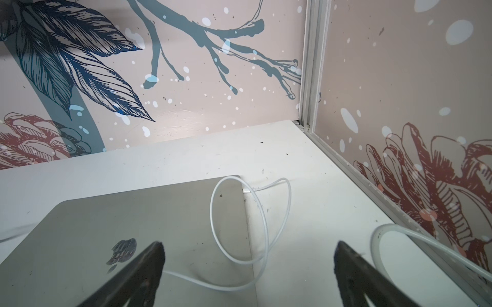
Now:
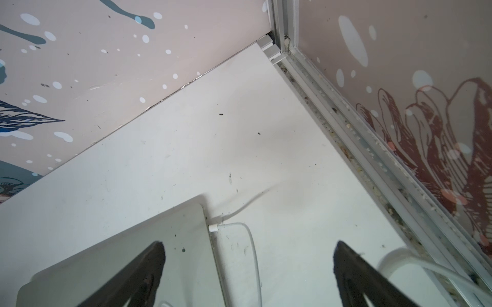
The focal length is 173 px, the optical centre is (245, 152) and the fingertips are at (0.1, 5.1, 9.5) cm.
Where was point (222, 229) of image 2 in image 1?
[251, 194]
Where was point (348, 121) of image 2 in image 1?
[350, 172]
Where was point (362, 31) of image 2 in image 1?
[354, 113]
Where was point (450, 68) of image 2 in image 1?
[396, 121]
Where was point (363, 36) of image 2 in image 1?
[354, 116]
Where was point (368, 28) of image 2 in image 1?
[356, 111]
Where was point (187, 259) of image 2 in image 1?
[222, 202]
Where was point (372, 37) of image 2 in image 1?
[359, 115]
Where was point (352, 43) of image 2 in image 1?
[349, 122]
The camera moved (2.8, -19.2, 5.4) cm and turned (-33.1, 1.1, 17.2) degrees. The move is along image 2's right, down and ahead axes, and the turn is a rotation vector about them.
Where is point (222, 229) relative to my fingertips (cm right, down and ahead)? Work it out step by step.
Same point in image 1: (251, 194)
Lens distortion: small
Without the rotation = (251, 194) rotated by (33.1, -1.1, -17.2) degrees = (245, 89)
Disparity in y = 89 - 229 = -140 px
Pixels from centre = 89 - 152 = -63 px
Depth = (focal length × move down - pixels from centre × move ahead) / disparity = (173 × (-19.2) - (-63) × 5.4) / (-140) = (-3321.6 - (-340.2)) / (-140) = -2981.4 / (-140) = 21.3 cm
Right of the camera ≈ -2.9 cm
Down from the camera ≈ 8.9 cm
Offset = (right, down, depth) - fingertips = (-2.9, 8.9, 21.3) - (0.1, 5.1, 9.5) = (-3.0, 3.8, 11.8) cm
Would the fingertips close on that exact spot? no
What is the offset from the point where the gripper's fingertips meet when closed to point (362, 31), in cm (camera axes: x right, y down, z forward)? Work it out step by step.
Same point in image 1: (354, 113)
Lens distortion: small
Without the rotation = (354, 113) rotated by (33.1, -1.1, -17.2) degrees = (357, -77)
Disparity in y = -77 - 31 = -108 px
Pixels from centre = -77 - 152 = -229 px
Depth = (focal length × move down - pixels from centre × move ahead) / disparity = (173 × (-19.2) - (-229) × 5.4) / (-108) = (-3321.6 - (-1236.6)) / (-108) = -2085 / (-108) = 19.3 cm
Right of the camera ≈ 13.1 cm
Down from the camera ≈ -12.7 cm
Offset = (right, down, depth) - fingertips = (13.1, -12.7, 19.3) - (0.1, 5.1, 9.5) = (13.0, -17.8, 9.8) cm
Would the fingertips close on that exact spot? no
